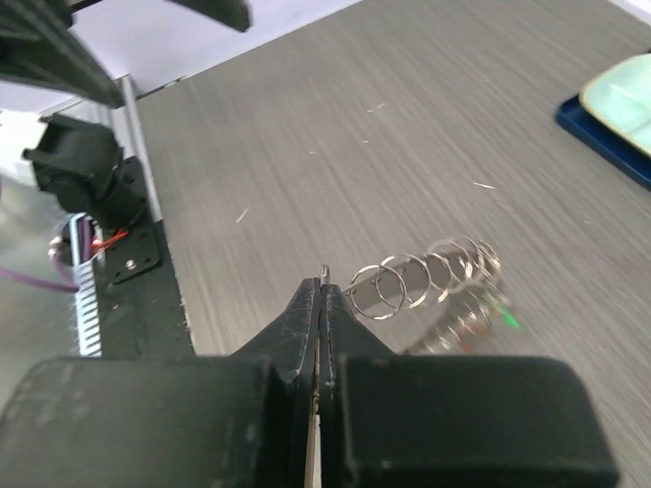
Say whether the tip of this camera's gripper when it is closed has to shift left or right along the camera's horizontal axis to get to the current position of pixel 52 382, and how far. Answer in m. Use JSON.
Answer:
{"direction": "left", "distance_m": 0.020}

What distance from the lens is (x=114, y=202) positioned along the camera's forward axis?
1.559 ft

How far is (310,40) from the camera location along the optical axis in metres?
0.646

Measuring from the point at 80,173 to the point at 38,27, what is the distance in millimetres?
277

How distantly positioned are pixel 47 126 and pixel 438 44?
520 millimetres

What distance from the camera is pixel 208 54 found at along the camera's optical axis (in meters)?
0.716

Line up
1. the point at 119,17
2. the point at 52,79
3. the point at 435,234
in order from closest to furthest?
the point at 52,79 < the point at 435,234 < the point at 119,17

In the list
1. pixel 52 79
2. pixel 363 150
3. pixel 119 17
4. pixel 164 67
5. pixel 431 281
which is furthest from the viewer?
pixel 164 67

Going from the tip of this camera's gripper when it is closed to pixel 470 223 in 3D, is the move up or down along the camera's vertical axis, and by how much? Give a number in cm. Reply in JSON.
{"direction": "up", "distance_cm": 4.0}

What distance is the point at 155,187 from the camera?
1.814 ft

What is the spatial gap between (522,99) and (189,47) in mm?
551

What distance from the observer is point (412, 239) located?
441 mm

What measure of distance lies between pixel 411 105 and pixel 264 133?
8.11 inches

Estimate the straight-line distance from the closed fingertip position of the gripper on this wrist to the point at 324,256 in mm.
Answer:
301

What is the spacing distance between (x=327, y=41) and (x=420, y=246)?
0.399m

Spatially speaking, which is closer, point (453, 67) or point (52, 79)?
point (52, 79)

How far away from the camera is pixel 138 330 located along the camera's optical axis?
17.59 inches

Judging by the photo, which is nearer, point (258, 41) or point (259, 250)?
point (259, 250)

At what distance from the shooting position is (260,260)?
46.4 centimetres

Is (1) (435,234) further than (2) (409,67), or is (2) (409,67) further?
(2) (409,67)

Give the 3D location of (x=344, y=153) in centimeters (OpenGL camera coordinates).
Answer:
(2.2, 11.8, -51.8)

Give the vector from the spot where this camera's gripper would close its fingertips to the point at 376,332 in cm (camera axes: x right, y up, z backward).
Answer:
(5.3, -7.2, -25.1)

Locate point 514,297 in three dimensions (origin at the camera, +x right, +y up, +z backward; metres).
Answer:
(0.185, -0.053, -0.391)

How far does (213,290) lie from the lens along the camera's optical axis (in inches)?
17.99

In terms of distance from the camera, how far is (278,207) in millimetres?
496

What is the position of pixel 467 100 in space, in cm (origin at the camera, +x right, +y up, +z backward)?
(18.6, 19.0, -52.4)

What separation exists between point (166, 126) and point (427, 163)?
39.9 cm
